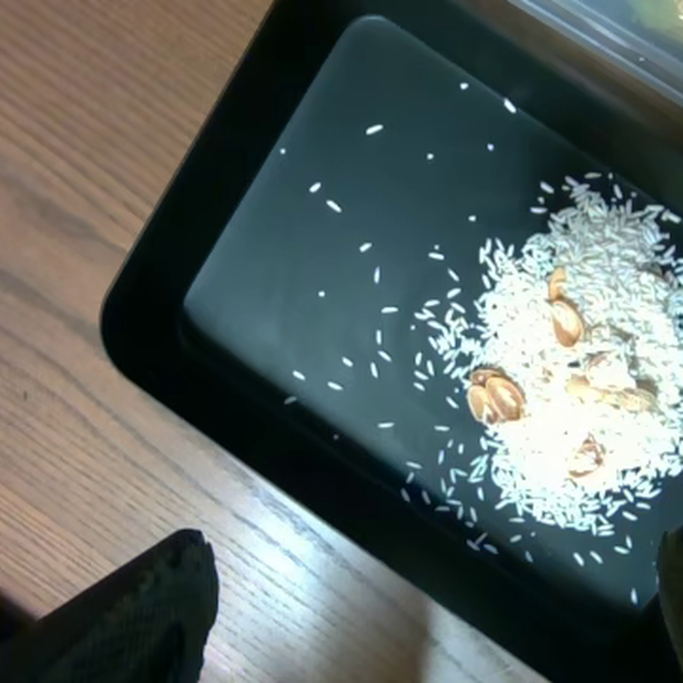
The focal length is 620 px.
(1) Please estimate how far the black tray at [219, 319] lies ahead of the gripper tips along its pointing axis.
Solution: 18.6 cm
(2) Where is the black tray at [219, 319] left-right relative to the gripper fingers, and how far?
Solution: 9.6 cm to the left
